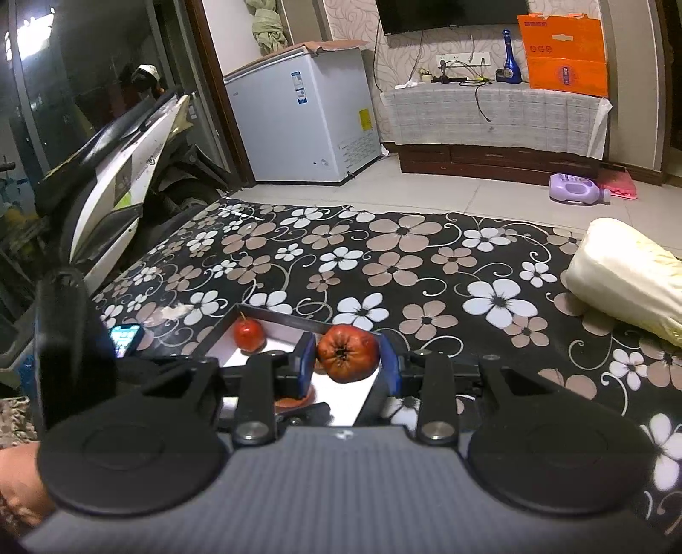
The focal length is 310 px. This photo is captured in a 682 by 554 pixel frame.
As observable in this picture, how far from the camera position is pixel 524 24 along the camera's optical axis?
93.8 centimetres

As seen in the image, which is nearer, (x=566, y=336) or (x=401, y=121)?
(x=566, y=336)

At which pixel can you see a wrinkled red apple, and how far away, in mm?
[348, 352], 131 mm

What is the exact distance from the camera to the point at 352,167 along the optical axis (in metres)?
1.947

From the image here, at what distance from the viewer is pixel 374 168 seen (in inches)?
80.77

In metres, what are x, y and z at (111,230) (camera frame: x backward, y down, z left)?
(-0.893, -0.111, 0.828)

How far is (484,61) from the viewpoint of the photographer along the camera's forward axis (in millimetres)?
1476

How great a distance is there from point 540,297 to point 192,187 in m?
1.435

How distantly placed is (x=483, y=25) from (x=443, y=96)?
0.598 meters

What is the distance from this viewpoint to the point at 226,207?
27.03 inches

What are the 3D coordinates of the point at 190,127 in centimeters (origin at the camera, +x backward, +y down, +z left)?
(-114.2, -57.3, 65.7)

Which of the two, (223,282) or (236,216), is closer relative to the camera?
(223,282)

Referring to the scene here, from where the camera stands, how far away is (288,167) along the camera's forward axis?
201.6 centimetres

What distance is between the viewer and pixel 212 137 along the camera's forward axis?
211.8 cm

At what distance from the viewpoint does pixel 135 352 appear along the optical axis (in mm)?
343

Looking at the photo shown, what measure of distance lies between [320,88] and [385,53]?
24.86 inches

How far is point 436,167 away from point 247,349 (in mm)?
1657

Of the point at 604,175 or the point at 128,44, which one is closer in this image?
the point at 604,175
